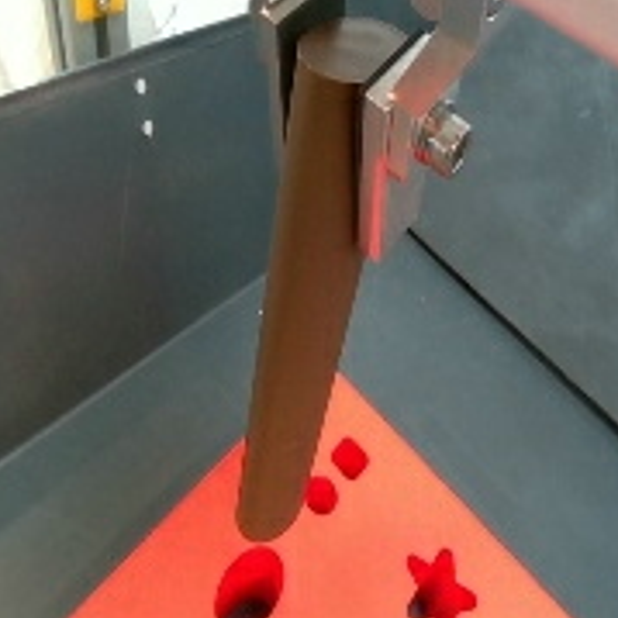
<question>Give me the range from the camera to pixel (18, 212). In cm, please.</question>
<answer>28.7 cm.</answer>
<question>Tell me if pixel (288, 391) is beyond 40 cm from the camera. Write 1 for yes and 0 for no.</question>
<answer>0</answer>
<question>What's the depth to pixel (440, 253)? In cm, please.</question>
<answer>47.4 cm.</answer>
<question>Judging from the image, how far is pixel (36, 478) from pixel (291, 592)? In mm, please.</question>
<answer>167 mm.</answer>
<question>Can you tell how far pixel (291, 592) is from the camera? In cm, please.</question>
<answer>25.8 cm.</answer>
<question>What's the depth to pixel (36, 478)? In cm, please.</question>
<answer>31.9 cm.</answer>
